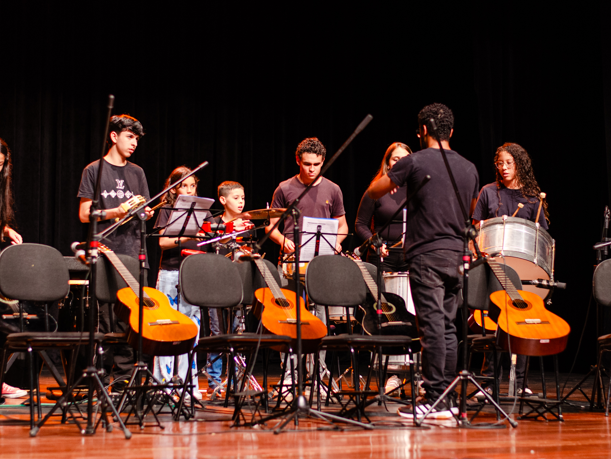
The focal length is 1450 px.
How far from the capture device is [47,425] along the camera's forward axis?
751 cm

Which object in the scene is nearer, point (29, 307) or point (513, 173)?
point (29, 307)

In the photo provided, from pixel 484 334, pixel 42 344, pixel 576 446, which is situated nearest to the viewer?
pixel 576 446

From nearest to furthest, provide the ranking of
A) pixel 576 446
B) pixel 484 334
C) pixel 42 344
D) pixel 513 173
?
1. pixel 576 446
2. pixel 42 344
3. pixel 484 334
4. pixel 513 173

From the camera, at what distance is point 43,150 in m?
14.5

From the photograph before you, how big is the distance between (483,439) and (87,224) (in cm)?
759

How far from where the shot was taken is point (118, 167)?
9847 mm

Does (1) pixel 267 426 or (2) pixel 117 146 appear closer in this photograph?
(1) pixel 267 426

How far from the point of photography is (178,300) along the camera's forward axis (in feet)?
31.1

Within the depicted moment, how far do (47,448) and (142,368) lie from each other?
1.38 metres

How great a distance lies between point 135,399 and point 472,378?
185 centimetres

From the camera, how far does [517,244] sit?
31.5 feet

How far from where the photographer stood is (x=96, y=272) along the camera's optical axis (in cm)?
868

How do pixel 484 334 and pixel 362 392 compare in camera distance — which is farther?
pixel 484 334

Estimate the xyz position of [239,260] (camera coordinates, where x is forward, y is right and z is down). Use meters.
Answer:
(7.62, -0.35, 0.16)

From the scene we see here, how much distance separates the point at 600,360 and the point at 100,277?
10.1 ft

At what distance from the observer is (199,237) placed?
912 centimetres

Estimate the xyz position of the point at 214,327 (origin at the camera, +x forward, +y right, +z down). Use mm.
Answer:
(10981, -686, 741)

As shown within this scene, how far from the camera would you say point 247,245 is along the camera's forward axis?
9554mm

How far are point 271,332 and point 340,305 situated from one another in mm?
894

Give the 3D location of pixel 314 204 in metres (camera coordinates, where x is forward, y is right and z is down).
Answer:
(10.79, 0.06, -0.19)

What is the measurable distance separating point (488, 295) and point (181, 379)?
6.67 ft

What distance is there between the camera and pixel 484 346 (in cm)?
883
